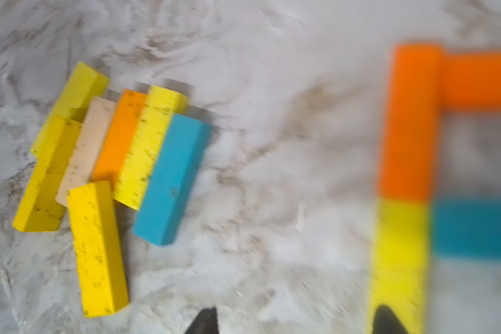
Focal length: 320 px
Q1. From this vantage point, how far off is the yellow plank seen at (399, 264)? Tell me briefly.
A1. Looks like 17.8 centimeters.

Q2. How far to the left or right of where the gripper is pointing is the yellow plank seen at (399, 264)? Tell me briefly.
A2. That's 5.6 centimeters to the right.

